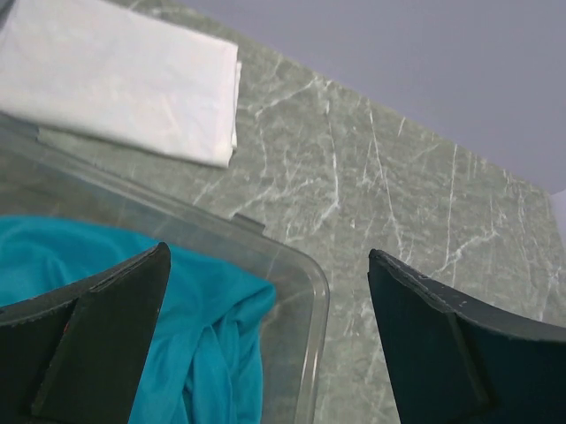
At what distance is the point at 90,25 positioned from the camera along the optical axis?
44.1 centimetres

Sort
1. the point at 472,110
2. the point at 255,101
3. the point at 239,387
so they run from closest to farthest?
1. the point at 239,387
2. the point at 255,101
3. the point at 472,110

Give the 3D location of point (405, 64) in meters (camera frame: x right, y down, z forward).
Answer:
(0.220, -0.267, 0.610)

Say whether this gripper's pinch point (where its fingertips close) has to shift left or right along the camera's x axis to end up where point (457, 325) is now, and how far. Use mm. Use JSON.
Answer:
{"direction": "right", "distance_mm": 44}

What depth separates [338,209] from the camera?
0.528 metres

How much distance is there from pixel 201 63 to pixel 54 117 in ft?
0.689

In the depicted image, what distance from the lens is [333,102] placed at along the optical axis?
62.1 centimetres

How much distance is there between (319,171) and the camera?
54.0cm

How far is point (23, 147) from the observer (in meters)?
0.285

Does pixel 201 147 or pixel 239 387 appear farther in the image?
pixel 201 147

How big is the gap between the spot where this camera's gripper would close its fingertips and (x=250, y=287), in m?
0.227

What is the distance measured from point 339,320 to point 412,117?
46.8 centimetres

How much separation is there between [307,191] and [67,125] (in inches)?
12.33

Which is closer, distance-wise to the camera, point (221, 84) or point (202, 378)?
point (202, 378)

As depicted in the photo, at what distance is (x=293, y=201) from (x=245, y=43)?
0.959 feet

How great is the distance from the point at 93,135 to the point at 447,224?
582mm

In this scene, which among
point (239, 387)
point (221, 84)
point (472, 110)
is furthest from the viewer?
point (472, 110)

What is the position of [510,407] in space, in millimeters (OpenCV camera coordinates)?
(41, 34, 61)

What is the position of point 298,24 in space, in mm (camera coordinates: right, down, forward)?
(28, -314, 567)

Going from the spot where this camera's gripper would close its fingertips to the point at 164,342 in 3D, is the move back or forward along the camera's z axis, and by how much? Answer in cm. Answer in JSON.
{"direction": "forward", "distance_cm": 16.1}

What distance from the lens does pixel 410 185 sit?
62.9cm

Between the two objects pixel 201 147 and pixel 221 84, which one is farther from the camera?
pixel 221 84

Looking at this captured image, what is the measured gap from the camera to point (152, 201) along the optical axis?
1.084 ft

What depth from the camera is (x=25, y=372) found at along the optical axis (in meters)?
0.067

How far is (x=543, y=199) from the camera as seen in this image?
846mm

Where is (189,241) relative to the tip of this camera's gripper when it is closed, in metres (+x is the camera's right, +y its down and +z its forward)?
(-0.088, 0.010, 0.205)

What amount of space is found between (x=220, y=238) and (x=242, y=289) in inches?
2.42
